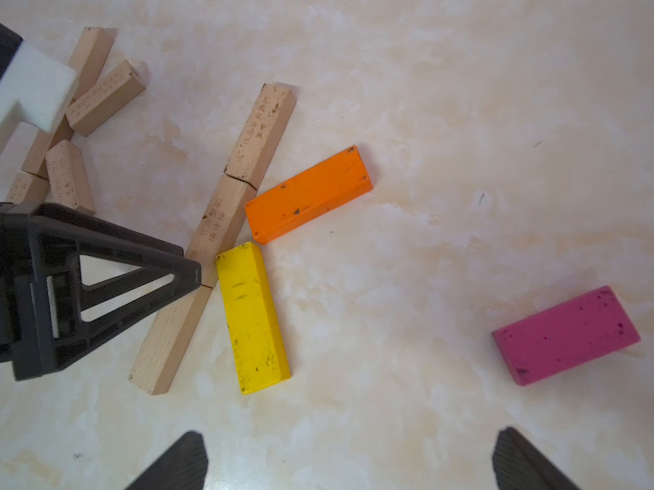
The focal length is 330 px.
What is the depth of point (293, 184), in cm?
23.0
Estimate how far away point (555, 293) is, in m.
0.187
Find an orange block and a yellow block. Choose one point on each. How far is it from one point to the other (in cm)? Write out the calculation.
Orange block: pixel (333, 183), depth ≈ 22.2 cm
Yellow block: pixel (258, 350), depth ≈ 20.7 cm
Offset in the image plane ≈ 11.3 cm
Depth offset = 22.2 − 20.7 = 1.5 cm
Distance = √(offset in the image plane² + depth offset²) = √(11.3² + 1.5²) = 11.4 cm
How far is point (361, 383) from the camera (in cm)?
20.1
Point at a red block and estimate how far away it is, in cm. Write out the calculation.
Position in the image: (582, 330)
Opposite edges: (505, 361), (625, 312)
Size in pixels = √((625 − 505)² + (361 − 312)²) = 130 px
Real size ≈ 6.3 cm
Depth = focal length × real size ÷ size in pixels = 330 × 6.3 ÷ 130 = 16.0 cm
